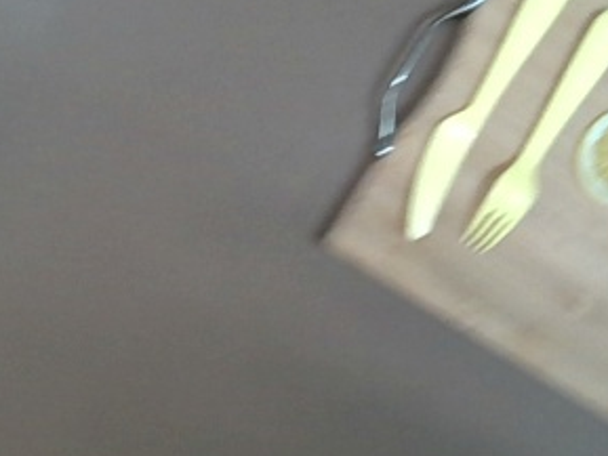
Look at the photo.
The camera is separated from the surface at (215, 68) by 47.4cm.
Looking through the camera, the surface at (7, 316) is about 47.9cm away.
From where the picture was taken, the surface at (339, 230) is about 49.9cm away.
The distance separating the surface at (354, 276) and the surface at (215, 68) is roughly 15.4cm.
